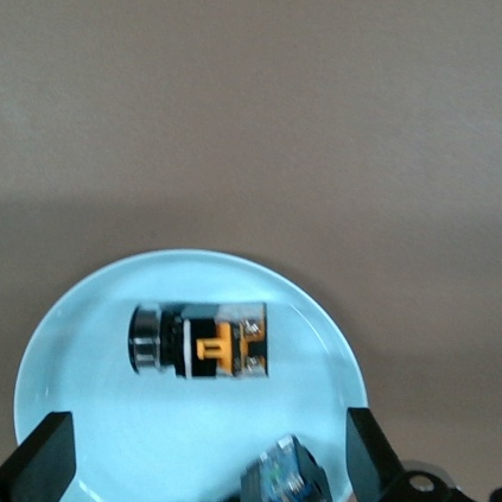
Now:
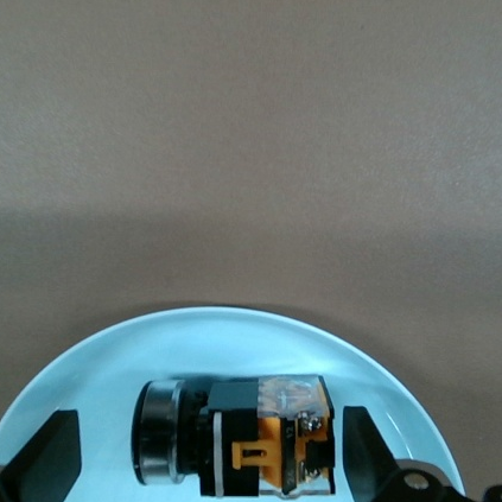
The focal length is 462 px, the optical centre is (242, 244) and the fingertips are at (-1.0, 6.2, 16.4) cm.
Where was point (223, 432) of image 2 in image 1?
[190, 333]
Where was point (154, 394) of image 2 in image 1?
[144, 313]
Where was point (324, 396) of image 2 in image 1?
[264, 313]
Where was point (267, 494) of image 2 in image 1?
[222, 376]
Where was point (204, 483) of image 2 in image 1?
[178, 368]
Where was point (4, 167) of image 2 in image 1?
[30, 149]
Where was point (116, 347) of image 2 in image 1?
[115, 281]
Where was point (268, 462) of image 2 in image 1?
[223, 354]
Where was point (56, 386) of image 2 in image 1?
[73, 309]
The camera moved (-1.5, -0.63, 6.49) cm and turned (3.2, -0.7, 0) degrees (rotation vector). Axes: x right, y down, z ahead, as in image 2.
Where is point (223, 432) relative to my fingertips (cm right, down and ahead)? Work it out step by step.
Match in image 1: (190, 333)
Lens distortion: small
Corrected for the turn = (190, 333) rotated by (-3.2, 0.7, 0) degrees = (195, 360)
Parallax in y = 360 - 432 = -72 px
Pixels from centre = 360 - 244 = 116 px
Depth = (focal length * move down - pixels from centre * move ahead) / parallax = (462 * (-0.63) - 116 * 6.49) / (-72) = (-291.06 - 752.84) / (-72) = -1043.9 / (-72) = 14.5 cm
Right of the camera = (x - centre x) * depth / focal length = (223 - 242) * 14.5 / 462 = -0.6 cm
Down from the camera = (y - centre y) * depth / focal length = (432 - 244) * 14.5 / 462 = 5.9 cm
From the fingertips = (right, down, depth) - fingertips = (-0.6, 5.9, 14.5) - (-1.0, 6.2, 16.4) = (0.4, -0.3, -1.9) cm
Between the fingers? yes
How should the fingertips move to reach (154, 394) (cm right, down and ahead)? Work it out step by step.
Match in image 1: (144, 313)
Lens distortion: small
Corrected for the turn = (144, 313) rotated by (-3.2, 0.7, 0) degrees = (149, 339)
Parallax in y = 339 - 394 = -55 px
Pixels from centre = 339 - 244 = 95 px
Depth = (focal length * move down - pixels from centre * move ahead) / parallax = (462 * (-0.63) - 95 * 6.49) / (-55) = (-291.06 - 616.55) / (-55) = -907.61 / (-55) = 16.5 cm
Right of the camera = (x - centre x) * depth / focal length = (154 - 242) * 16.5 / 462 = -3.1 cm
Down from the camera = (y - centre y) * depth / focal length = (394 - 244) * 16.5 / 462 = 5.4 cm
From the fingertips = (right, down, depth) - fingertips = (-3.1, 5.4, 16.5) - (-1.0, 6.2, 16.4) = (-2.1, -0.8, 0.1) cm
Between the fingers? maybe
